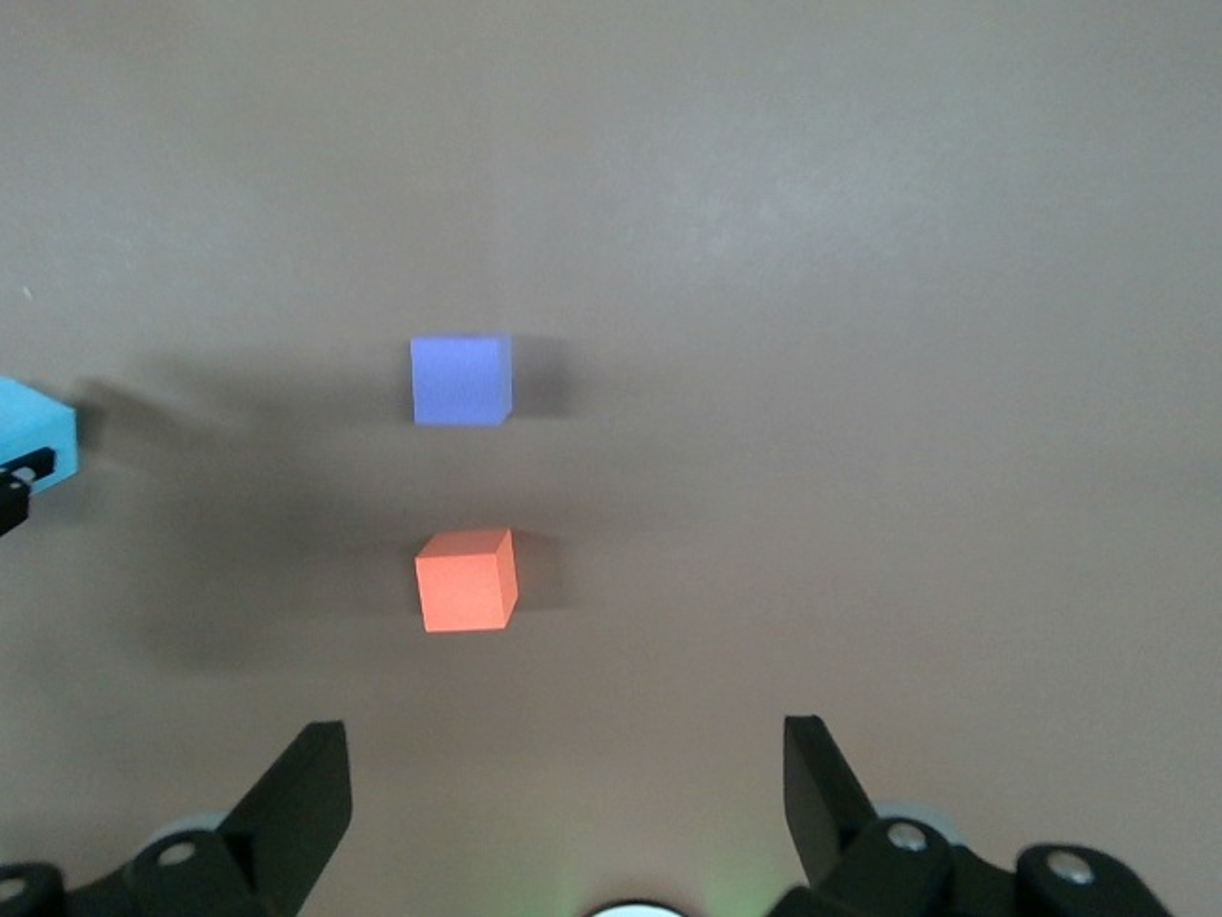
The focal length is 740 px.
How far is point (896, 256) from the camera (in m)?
0.54
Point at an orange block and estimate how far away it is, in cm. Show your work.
Position in the image: (464, 577)
Edge pixels: (462, 532), (471, 631)
Size in the image = √((471 − 462)² + (631 − 532)²) = 99 px
Physical size ≈ 7.9 cm
Depth = focal length × physical size ÷ size in the image = 740 × 7.9 ÷ 99 = 59.1 cm
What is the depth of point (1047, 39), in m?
0.50
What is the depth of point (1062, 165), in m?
0.52
